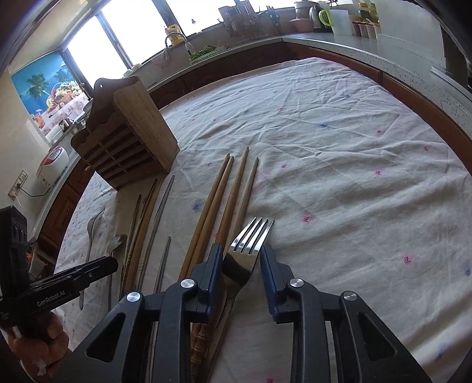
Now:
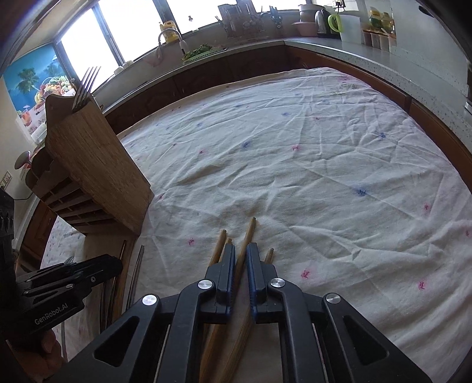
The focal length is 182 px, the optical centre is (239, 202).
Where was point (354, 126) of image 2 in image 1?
[325, 93]
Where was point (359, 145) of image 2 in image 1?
[326, 103]
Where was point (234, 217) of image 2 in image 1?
[238, 147]
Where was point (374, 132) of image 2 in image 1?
[340, 95]
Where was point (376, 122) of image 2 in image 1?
[344, 89]
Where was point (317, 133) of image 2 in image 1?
[297, 99]
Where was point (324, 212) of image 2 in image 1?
[296, 136]
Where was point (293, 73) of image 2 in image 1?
[284, 64]
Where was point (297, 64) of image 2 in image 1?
[295, 58]
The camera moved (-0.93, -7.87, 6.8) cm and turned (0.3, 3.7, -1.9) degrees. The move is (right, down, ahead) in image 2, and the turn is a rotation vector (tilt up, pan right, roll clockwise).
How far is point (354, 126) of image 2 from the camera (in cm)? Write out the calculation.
Match in image 1: (325, 93)
Lens distortion: too large to triangulate
Depth by eye ≈ 17.4 cm
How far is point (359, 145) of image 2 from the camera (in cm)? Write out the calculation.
Match in image 1: (326, 103)
Lens distortion: too large to triangulate
Depth by eye ≈ 15.4 cm
